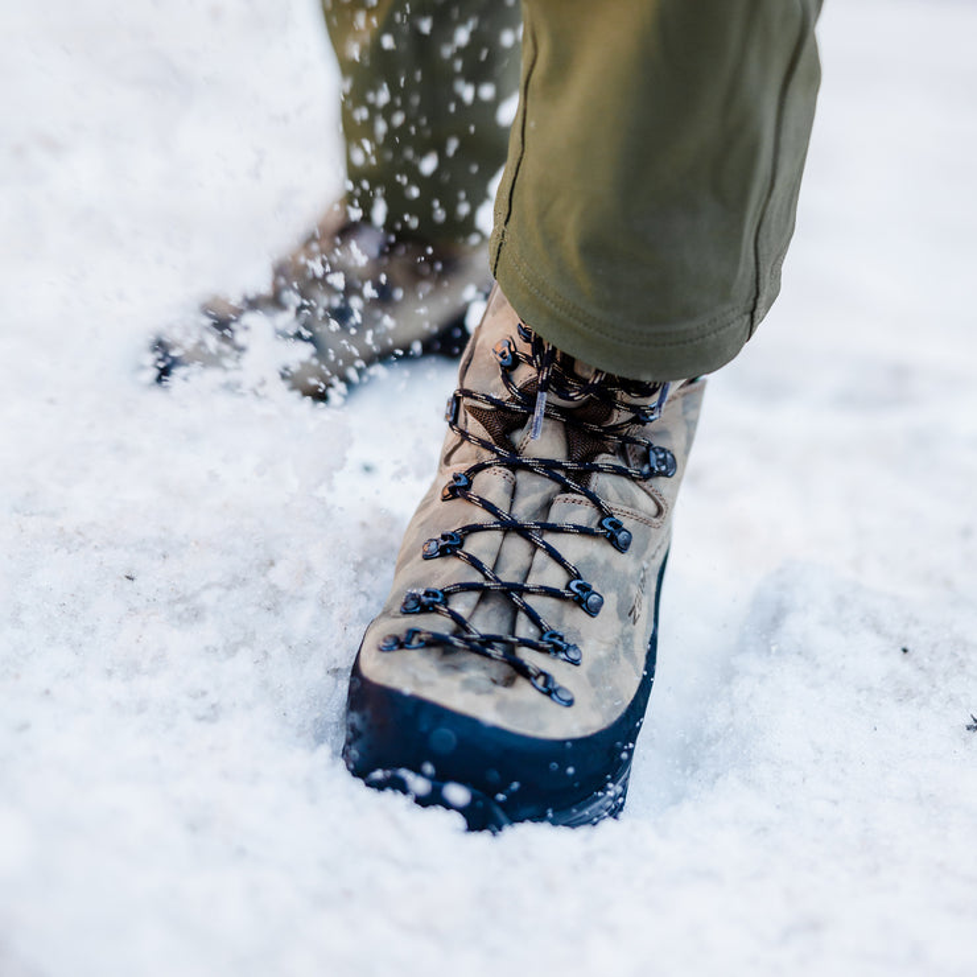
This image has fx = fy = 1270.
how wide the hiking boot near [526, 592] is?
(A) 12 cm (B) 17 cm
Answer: A
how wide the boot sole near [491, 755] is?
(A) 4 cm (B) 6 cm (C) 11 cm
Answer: C
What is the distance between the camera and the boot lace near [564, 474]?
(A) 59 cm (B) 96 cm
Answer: A
